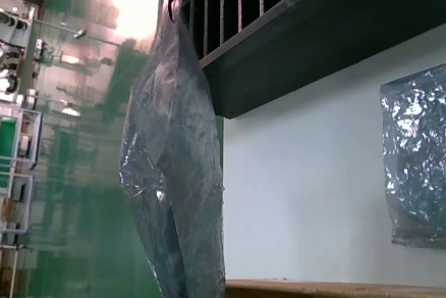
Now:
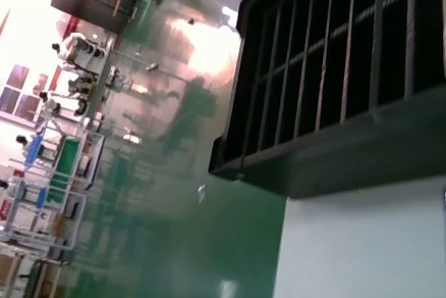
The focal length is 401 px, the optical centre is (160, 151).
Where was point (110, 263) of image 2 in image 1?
[67, 239]
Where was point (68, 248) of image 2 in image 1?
[22, 231]
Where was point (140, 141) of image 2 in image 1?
[78, 113]
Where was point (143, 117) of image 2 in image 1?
[77, 88]
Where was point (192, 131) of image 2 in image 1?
[129, 94]
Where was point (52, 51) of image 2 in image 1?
out of view
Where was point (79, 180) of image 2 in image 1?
[22, 160]
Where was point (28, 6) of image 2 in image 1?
out of view
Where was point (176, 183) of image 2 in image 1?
[121, 146]
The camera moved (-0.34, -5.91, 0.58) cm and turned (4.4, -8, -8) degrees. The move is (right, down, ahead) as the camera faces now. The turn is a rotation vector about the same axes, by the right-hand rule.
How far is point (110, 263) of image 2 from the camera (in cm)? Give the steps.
Same point in image 1: (67, 239)
Lens distortion: small
Corrected for the turn = (67, 239) rotated by (-4.4, 8, 8) degrees = (110, 259)
Shift in y = 259 - 263 = -4 px, too small to triangulate
Depth by eye ≈ 460.0 cm
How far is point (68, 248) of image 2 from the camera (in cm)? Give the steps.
Same point in image 1: (22, 231)
Lens distortion: small
Corrected for the turn = (22, 231) rotated by (-4.4, 8, 8) degrees = (69, 244)
Shift in y = 244 - 248 = -4 px, too small to triangulate
Depth by eye ≈ 622.8 cm
